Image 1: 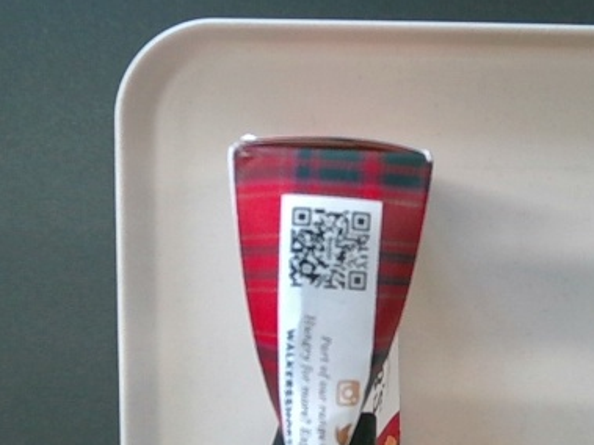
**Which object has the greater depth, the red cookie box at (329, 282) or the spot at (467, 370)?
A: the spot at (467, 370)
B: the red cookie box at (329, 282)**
A

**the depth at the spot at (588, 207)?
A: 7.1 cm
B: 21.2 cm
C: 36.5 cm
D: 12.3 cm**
B

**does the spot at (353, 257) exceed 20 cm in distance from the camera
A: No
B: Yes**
A

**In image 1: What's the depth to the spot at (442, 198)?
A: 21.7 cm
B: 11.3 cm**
A

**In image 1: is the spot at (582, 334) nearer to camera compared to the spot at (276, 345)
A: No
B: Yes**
A

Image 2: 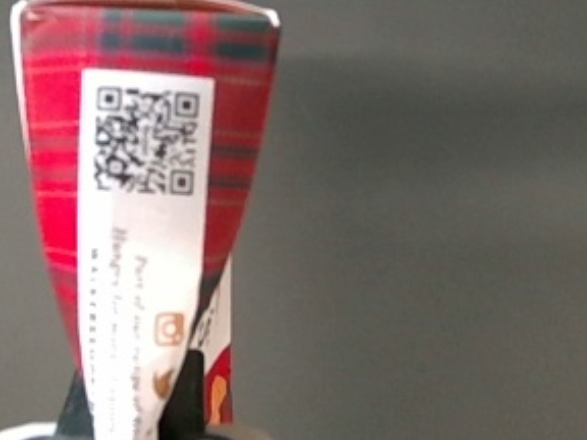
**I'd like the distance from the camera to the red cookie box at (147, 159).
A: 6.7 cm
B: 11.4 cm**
B

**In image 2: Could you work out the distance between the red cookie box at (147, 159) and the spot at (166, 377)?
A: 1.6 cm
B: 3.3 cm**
B

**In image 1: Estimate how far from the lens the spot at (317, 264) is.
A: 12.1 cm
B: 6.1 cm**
A

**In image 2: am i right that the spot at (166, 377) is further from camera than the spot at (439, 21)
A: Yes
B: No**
B

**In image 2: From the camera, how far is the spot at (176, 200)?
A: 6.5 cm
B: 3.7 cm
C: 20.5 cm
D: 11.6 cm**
D

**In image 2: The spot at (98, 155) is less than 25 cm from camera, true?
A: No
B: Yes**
B

